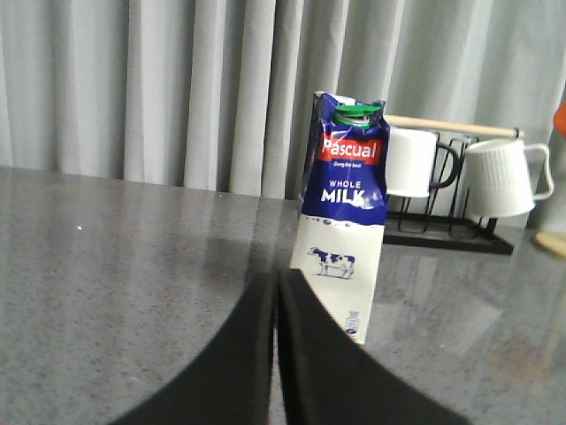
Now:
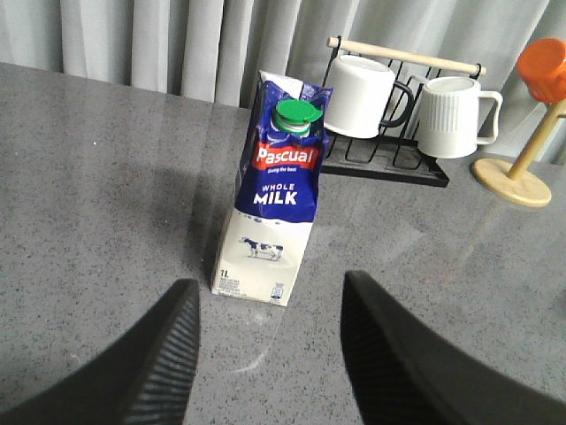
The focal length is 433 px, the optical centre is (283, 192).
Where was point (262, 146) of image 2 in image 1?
[326, 137]
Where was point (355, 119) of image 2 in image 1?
[406, 179]
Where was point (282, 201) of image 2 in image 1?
[350, 200]
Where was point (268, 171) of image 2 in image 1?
[334, 163]
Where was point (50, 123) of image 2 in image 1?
[111, 209]
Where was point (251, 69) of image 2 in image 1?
[294, 164]
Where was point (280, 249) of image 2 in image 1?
[352, 261]
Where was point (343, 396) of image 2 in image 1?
out of view
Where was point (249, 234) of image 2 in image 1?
[318, 242]
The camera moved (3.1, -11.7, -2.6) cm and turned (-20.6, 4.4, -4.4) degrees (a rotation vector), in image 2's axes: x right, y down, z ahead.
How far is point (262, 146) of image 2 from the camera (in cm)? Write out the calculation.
Match in image 1: (326, 137)
Lens distortion: small
Corrected for the turn = (326, 137) rotated by (20.6, -4.4, 4.4) degrees = (306, -33)
Shift in y = -33 - 146 = -179 px
Pixels from centre = -33 - 192 = -225 px
Depth = (focal length × move down - pixels from centre × move ahead) / shift = (433 × (-11.7) - (-225) × (-2.6)) / (-179) = (-5066.1 - 585) / (-179) = -5651.1 / (-179) = 31.6 cm
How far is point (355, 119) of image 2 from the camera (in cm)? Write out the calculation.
Match in image 1: (406, 179)
Lens distortion: small
Corrected for the turn = (406, 179) rotated by (20.6, -4.4, 4.4) degrees = (385, 25)
Shift in y = 25 - 119 = -94 px
Pixels from centre = 25 - 192 = -167 px
Depth = (focal length × move down - pixels from centre × move ahead) / shift = (433 × (-11.7) - (-167) × (-2.6)) / (-94) = (-5066.1 - 434.2) / (-94) = -5500.3 / (-94) = 58.5 cm
